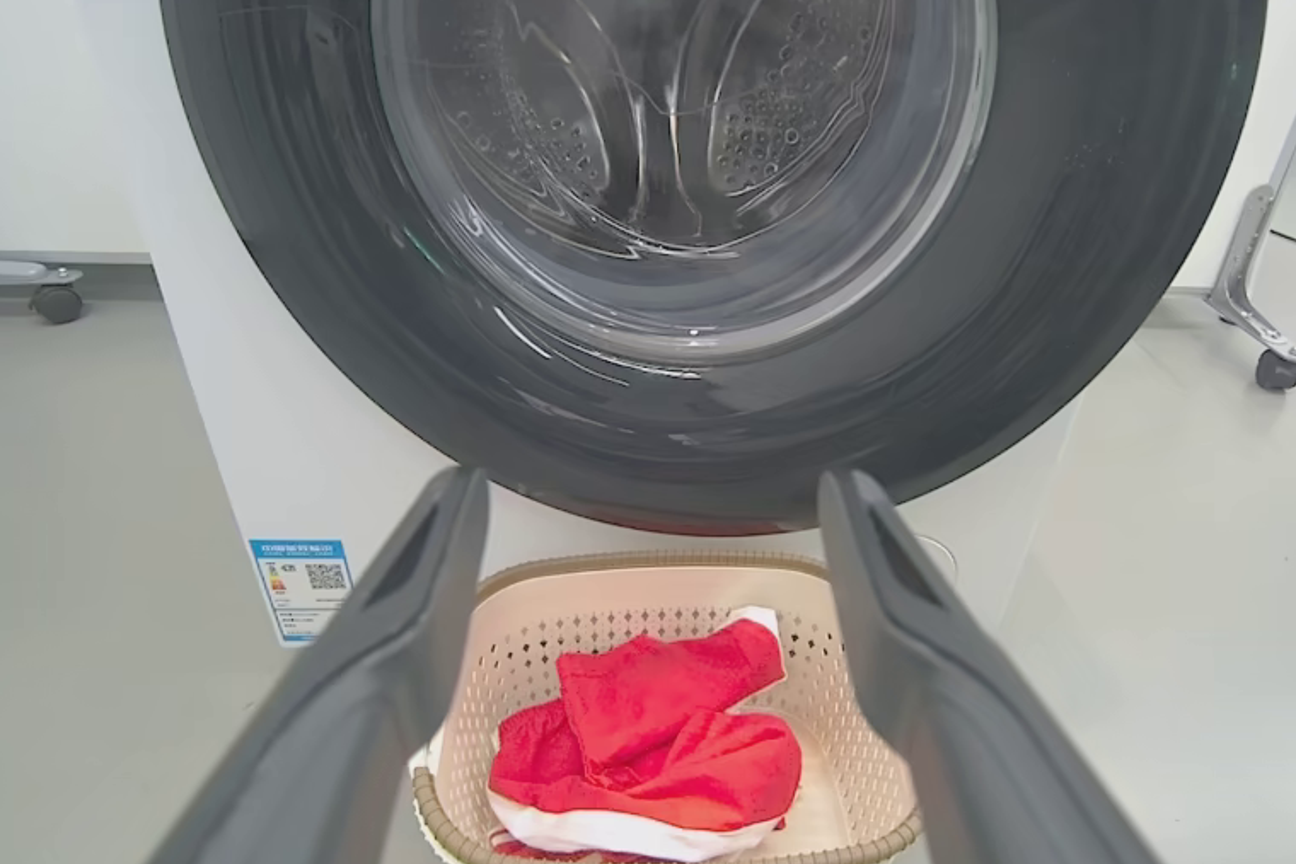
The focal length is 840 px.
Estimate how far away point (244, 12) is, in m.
0.38
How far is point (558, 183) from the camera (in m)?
0.50
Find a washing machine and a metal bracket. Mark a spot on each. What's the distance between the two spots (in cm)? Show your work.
Washing machine: at (679, 79), depth ≈ 47.1 cm
Metal bracket: at (1233, 305), depth ≈ 119.1 cm
Difference in the image plane ≈ 81.4 cm
Depth difference = 119.1 - 47.1 = 72.0 cm
Distance = sqrt(difference in the image plane^2 + depth difference^2) = sqrt(81.4^2 + 72.0^2) = 108.7 cm
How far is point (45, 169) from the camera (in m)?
1.09
